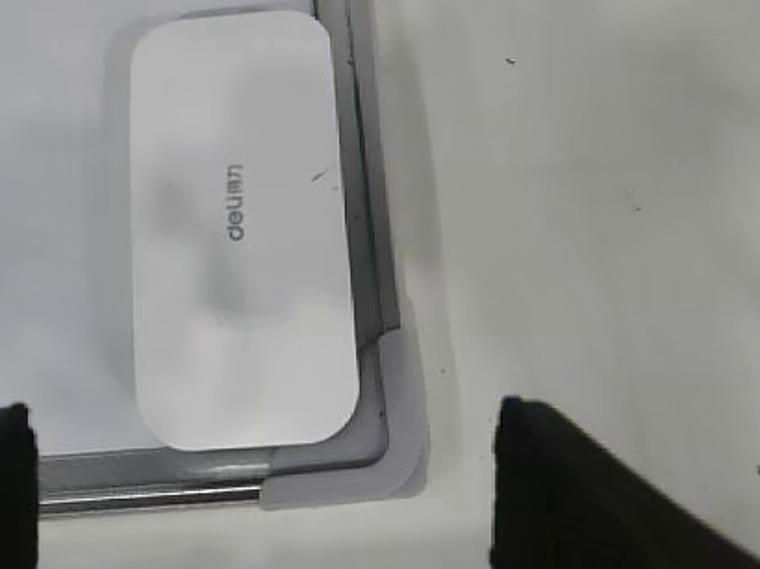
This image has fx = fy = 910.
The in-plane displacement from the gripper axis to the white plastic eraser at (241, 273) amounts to 0.1 inches left and 1.2 inches down.
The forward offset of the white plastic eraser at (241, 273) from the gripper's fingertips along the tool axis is 4.9 inches.
